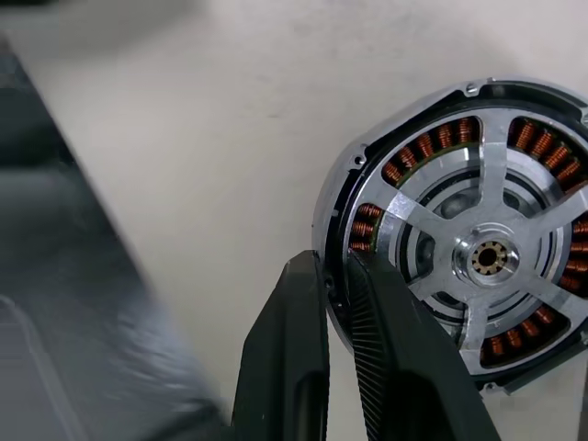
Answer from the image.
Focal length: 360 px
(1) Depth of point x=242, y=371 from the viewer? A rough figure will do.
Solution: 6cm.
(2) Along the optical axis, what's the offset from point x=531, y=226 to point x=124, y=208? A rough figure will do.
Solution: 6cm.
(3) What's the range from the camera to the motor housing at x=413, y=152? A rough figure will do.
Solution: 9cm.
(4) So how far away from us is point x=522, y=105 in this picture? A rough figure will do.
Solution: 9cm.
